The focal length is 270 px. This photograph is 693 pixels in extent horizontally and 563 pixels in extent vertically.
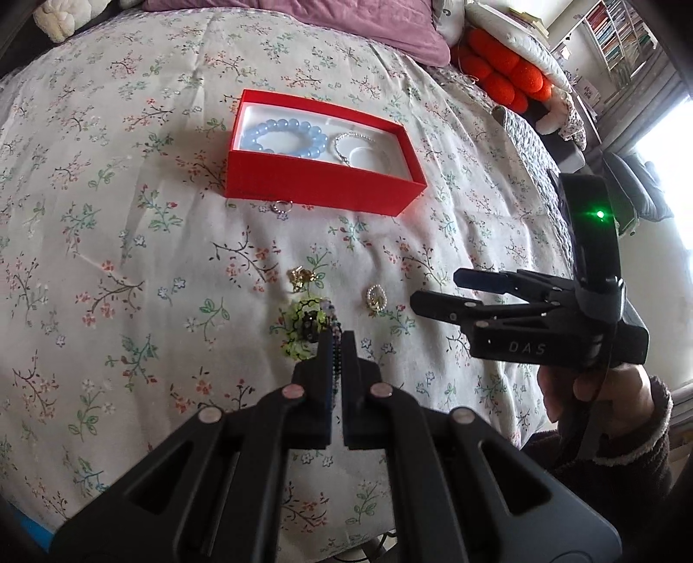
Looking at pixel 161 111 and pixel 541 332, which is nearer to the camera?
pixel 541 332

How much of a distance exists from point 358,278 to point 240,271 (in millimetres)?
100

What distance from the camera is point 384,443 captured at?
0.215ft

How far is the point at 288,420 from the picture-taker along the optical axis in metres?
0.070

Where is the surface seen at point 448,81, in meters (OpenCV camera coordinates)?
(0.307, -0.519, 0.538)

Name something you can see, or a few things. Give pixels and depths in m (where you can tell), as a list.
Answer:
- blue bead bracelet [285, 136]
- thin beaded bracelet [335, 368]
- pearl ring [375, 298]
- thin silver bracelet [348, 144]
- green bead charm [302, 328]
- red box [320, 190]: 0.226 m

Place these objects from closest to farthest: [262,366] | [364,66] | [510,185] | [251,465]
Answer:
[251,465] < [262,366] < [364,66] < [510,185]

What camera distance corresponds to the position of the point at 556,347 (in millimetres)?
97

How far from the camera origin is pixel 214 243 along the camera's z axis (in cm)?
19.0

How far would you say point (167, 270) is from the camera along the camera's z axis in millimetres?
167

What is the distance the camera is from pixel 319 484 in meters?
0.146

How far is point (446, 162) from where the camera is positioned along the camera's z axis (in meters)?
0.370

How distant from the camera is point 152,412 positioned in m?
0.126

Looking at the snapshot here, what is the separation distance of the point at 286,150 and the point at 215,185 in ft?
0.232

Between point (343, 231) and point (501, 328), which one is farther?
point (343, 231)

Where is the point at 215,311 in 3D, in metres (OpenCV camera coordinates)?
(-0.085, 0.027, 0.175)

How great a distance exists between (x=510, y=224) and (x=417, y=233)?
225mm

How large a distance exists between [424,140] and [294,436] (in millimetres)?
423
